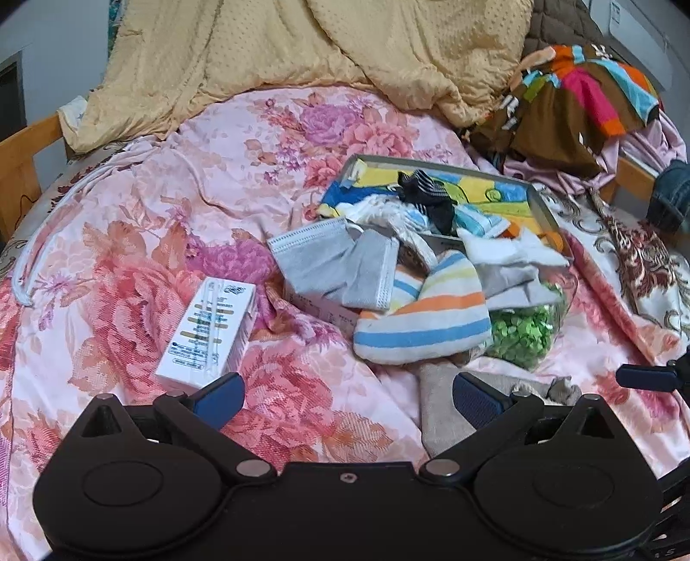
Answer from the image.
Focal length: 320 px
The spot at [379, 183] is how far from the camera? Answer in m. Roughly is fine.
0.55
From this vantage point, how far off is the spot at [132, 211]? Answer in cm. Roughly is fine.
31
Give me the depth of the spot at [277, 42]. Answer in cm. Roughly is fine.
58
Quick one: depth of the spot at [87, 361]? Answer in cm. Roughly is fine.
17
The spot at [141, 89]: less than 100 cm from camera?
Yes
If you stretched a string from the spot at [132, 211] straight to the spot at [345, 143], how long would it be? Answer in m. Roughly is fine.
0.43
